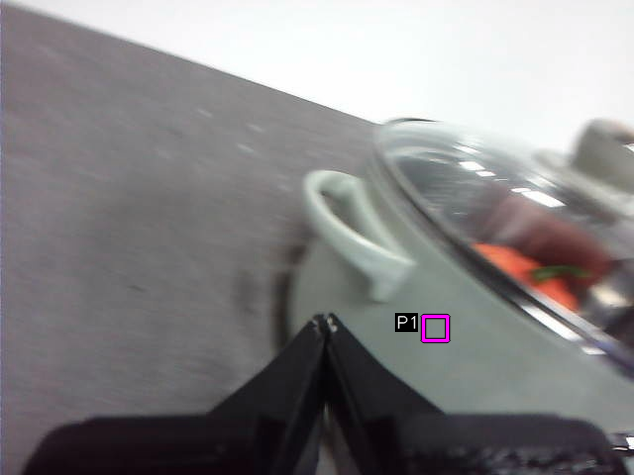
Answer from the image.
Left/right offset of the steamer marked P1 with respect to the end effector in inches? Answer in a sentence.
The arm's lateral step to align the jaws with the steamer marked P1 is 1.8 in to the right.
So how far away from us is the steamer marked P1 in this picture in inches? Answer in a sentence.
In this image, the depth of the steamer marked P1 is roughly 7.4 in.
